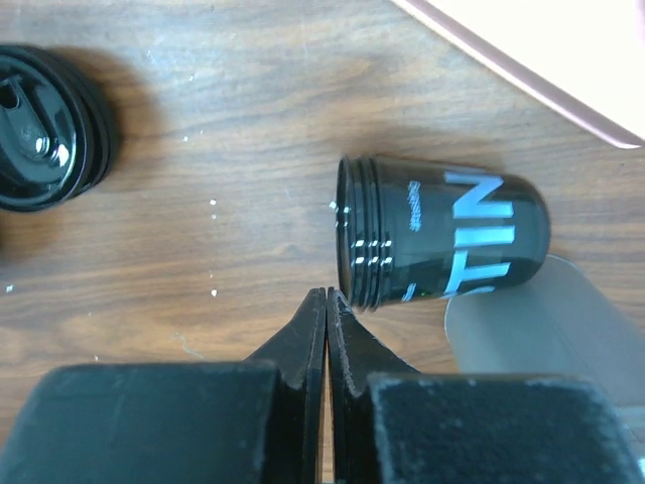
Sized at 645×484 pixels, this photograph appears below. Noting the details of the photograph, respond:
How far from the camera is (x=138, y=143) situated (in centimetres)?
26.1

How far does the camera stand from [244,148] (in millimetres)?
256

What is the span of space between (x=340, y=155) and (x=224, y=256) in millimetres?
113

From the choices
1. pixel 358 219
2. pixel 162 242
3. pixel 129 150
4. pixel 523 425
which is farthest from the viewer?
pixel 162 242

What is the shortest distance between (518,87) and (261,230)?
18.4 cm

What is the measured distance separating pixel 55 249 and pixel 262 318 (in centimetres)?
16.7

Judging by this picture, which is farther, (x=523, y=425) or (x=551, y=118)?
(x=551, y=118)

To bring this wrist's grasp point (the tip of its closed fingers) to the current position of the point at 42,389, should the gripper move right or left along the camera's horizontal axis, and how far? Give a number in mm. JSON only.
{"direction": "left", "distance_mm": 23}

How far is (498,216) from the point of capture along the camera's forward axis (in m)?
0.189

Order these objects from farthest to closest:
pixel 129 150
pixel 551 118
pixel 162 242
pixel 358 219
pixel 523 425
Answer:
pixel 162 242 > pixel 129 150 > pixel 551 118 > pixel 358 219 > pixel 523 425

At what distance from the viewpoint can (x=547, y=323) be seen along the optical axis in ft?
0.659

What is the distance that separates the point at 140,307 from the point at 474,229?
10.33 inches

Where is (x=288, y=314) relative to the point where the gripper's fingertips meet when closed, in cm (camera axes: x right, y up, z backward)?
(-3.1, -3.3, -15.8)

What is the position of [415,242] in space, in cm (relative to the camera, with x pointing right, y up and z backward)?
(3.9, 0.3, -18.2)

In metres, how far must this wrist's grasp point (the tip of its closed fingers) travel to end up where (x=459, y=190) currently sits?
0.089

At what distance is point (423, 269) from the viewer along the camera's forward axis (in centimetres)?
18.6

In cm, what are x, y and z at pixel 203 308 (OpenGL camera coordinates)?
(-10.1, -4.7, -31.2)

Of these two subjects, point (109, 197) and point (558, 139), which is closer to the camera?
point (558, 139)

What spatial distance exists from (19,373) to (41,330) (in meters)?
0.064

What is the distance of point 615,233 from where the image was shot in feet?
0.847

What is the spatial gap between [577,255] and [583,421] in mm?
279

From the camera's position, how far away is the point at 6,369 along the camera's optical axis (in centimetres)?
36.0

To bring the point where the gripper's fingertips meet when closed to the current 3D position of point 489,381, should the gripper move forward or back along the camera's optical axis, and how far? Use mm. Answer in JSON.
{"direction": "back", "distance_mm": 116}

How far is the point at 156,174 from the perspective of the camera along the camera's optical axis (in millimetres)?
269

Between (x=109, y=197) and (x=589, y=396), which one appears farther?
(x=109, y=197)

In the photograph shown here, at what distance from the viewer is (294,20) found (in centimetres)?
22.4

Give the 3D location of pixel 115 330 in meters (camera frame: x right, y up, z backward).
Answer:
(-0.180, -0.069, -0.330)
